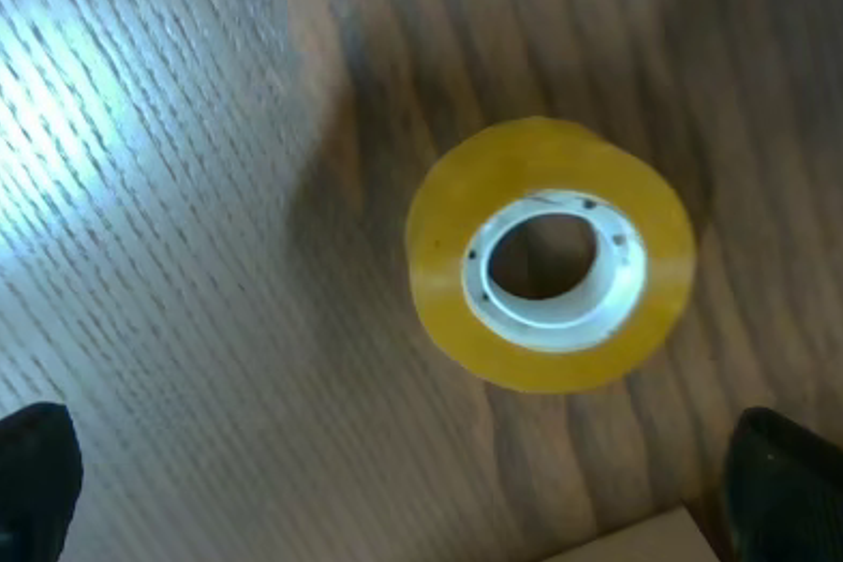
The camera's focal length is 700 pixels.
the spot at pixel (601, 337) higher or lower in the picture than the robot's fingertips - higher
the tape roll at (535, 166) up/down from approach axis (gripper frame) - up 2 cm
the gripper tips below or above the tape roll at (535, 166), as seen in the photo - below
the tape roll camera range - 13 cm
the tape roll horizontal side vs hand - right
